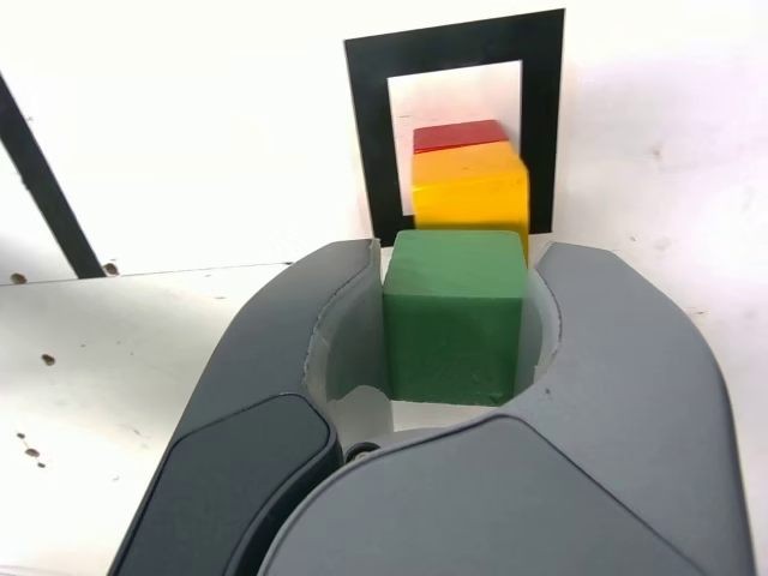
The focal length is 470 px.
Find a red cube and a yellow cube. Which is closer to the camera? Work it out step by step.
Red cube: at (459, 135), depth ≈ 20.9 cm
Yellow cube: at (471, 190), depth ≈ 16.1 cm
Comparison: 16.1 < 20.9
Closer: yellow cube
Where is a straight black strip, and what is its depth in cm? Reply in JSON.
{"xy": [43, 183], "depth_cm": 25.9}
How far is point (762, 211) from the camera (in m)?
0.240
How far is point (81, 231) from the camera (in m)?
0.274
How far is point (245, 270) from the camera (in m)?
0.281
